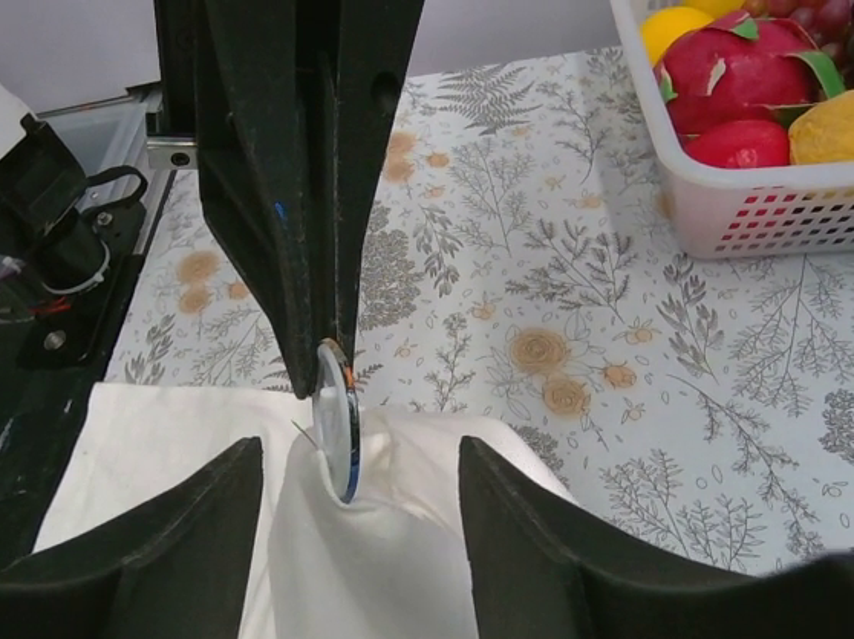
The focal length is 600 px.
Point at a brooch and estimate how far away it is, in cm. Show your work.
Pixel: (338, 425)
Endpoints: (332, 339), (341, 500)
Apparent size = sqrt((341 - 332)**2 + (500 - 339)**2) = 161 px
True size ~ 4.1 cm
Distance from the camera = focal length * true size / apparent size = 600 * 4.1 / 161 = 15.3 cm
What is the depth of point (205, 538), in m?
0.094
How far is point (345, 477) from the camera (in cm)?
14.8
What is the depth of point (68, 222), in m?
0.490
